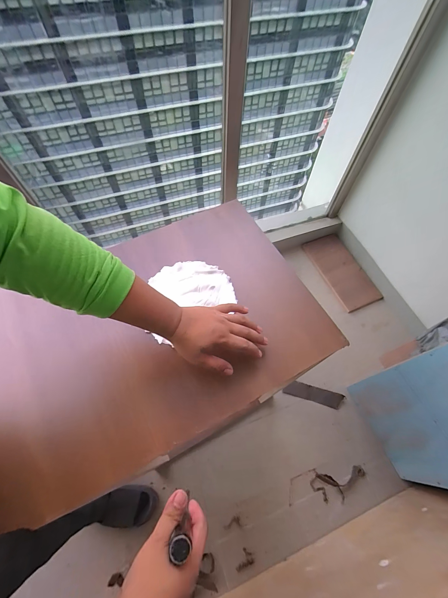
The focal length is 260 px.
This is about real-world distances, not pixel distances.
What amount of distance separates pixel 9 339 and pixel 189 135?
48.2cm

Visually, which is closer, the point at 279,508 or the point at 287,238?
the point at 279,508

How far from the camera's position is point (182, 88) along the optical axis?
231 mm

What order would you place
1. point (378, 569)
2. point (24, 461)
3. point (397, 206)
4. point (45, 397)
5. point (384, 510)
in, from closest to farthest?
point (24, 461), point (45, 397), point (378, 569), point (384, 510), point (397, 206)

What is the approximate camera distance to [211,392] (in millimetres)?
437

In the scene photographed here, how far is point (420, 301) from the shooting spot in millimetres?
1378

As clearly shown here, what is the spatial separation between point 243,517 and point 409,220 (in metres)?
1.46

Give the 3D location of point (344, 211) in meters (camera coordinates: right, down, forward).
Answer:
(0.606, -0.439, 1.312)

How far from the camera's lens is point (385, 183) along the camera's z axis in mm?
1203

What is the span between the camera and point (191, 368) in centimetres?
45.2

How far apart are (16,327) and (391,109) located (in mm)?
1369

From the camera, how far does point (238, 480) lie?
0.93 metres

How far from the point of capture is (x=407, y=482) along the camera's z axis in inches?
36.01

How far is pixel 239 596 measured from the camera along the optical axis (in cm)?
75.4

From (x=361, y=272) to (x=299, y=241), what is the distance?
0.35 m

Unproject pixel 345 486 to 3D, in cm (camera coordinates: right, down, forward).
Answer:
(43.0, 66.4, 92.0)

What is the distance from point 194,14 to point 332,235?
139.9cm

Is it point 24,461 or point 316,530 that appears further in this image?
point 316,530

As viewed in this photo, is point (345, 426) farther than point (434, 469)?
Yes

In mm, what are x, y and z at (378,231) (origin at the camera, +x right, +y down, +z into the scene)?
(805, -353, 1353)

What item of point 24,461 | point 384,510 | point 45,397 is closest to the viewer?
point 24,461

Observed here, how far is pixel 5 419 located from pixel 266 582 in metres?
0.86

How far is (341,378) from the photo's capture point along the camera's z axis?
111.4 centimetres
